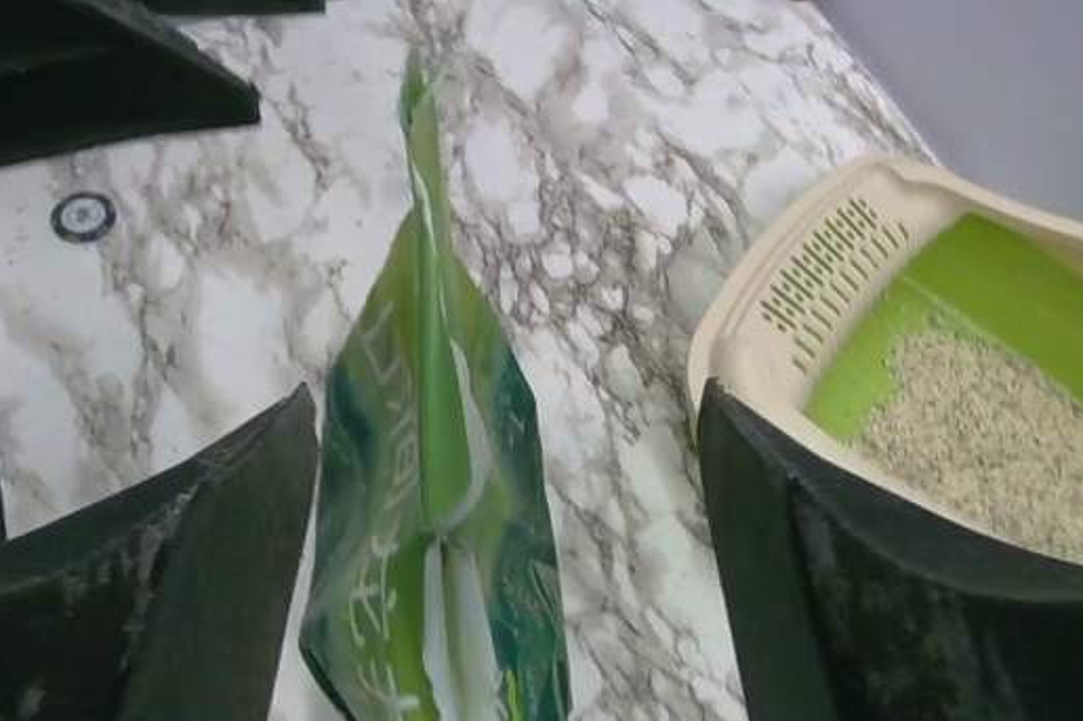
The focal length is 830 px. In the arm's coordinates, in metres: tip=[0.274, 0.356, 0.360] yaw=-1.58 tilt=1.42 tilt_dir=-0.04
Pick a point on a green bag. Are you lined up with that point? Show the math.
Green bag: at (434, 642)
Spot straight below the gripper: (473, 521)
Error right in the picture ≈ -0.006 m
Error up in the picture ≈ -0.018 m
Picture right, in the arm's axes = (cos(yaw), sin(yaw)) = (cos(-1.58), sin(-1.58)) = (-0.009, -1.000)
Picture up, in the arm's axes = (-sin(yaw), cos(yaw)) = (1.000, -0.009)
Move = error right * picture right + error up * picture up = -0.006 * (-0.009, -1.000) + (-0.018) * (1.000, -0.009) = (-0.018, 0.006) m
New position = tip + move = (0.274, 0.356) + (-0.018, 0.006) = (0.256, 0.362) m
Distance to move = sqrt((-0.018)^2 + 0.006^2) = 0.019 m
Lined up (within 0.02 m)? 0.019 < 0.02, so yes
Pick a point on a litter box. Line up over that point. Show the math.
Litter box: at (896, 246)
Spot straight below the gripper: (473, 521)
Error right in the picture ≈ 0.277 m
Error up in the picture ≈ 0.240 m
Picture right, in the arm's axes = (cos(yaw), sin(yaw)) = (cos(-1.58), sin(-1.58)) = (-0.009, -1.000)
Picture up, in the arm's axes = (-sin(yaw), cos(yaw)) = (1.000, -0.009)
Move = error right * picture right + error up * picture up = 0.277 * (-0.009, -1.000) + 0.240 * (1.000, -0.009) = (0.238, -0.279) m
New position = tip + move = (0.274, 0.356) + (0.238, -0.279) = (0.512, 0.077) m
Distance to move = sqrt(0.238^2 + (-0.279)^2) = 0.367 m
Lined up before the move (within 0.02 m)? 0.367 >= 0.02, so no
